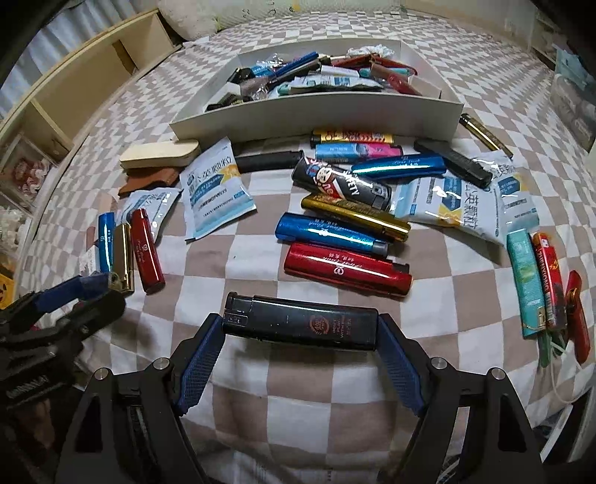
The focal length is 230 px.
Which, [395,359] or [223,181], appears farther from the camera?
[223,181]

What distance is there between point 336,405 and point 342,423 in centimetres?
1.3

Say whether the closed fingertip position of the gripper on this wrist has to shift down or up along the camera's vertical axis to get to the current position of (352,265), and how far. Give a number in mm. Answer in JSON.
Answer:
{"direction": "up", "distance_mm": 31}

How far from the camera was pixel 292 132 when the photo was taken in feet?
0.686

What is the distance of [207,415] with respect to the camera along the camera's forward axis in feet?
0.401

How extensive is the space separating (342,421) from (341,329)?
6.2 cm

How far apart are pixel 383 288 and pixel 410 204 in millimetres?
71

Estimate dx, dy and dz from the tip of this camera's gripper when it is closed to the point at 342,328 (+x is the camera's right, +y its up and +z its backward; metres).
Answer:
(0.020, 0.001, 0.022)

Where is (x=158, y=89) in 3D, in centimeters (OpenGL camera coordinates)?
(-38.1, 44.7, -40.6)

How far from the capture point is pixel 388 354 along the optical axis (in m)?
0.092

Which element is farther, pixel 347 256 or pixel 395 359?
pixel 347 256

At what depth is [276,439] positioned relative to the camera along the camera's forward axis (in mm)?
111

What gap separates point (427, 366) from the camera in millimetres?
70

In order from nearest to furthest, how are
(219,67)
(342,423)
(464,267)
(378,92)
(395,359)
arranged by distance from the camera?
(395,359)
(342,423)
(464,267)
(378,92)
(219,67)

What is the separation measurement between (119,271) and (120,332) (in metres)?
0.057

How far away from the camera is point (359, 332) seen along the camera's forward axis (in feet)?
0.347

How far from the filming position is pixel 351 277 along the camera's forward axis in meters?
0.135

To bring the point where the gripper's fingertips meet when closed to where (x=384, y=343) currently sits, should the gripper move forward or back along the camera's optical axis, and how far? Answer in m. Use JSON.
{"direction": "back", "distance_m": 0.033}

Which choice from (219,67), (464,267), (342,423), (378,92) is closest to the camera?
(342,423)

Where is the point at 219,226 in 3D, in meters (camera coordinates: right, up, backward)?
(-0.067, 0.024, -0.181)

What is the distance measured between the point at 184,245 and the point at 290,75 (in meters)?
0.239

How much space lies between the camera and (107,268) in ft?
0.557

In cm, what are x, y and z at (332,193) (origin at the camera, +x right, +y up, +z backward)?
(2.4, 4.7, -16.8)

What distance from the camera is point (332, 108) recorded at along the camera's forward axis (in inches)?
6.91

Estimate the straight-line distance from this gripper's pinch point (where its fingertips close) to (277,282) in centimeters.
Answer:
3.3

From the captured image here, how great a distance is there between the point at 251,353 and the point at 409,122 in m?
0.234

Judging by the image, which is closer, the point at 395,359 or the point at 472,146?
the point at 395,359
